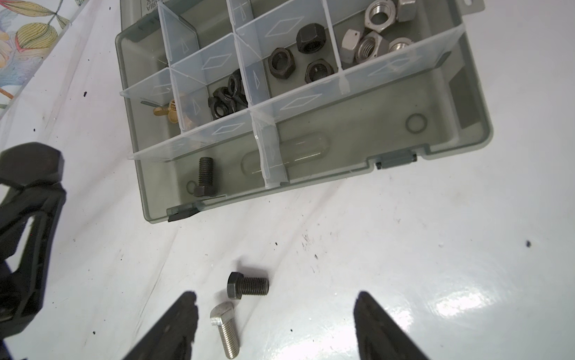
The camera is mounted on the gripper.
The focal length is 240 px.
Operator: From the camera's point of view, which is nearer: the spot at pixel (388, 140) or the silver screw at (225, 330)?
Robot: spot at pixel (388, 140)
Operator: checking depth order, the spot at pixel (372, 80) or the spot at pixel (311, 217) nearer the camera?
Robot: spot at pixel (372, 80)
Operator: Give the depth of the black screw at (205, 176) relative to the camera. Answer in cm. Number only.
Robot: 24.8
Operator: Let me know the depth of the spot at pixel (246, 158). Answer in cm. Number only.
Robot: 25.4
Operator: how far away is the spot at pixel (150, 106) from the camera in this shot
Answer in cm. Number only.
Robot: 27.2
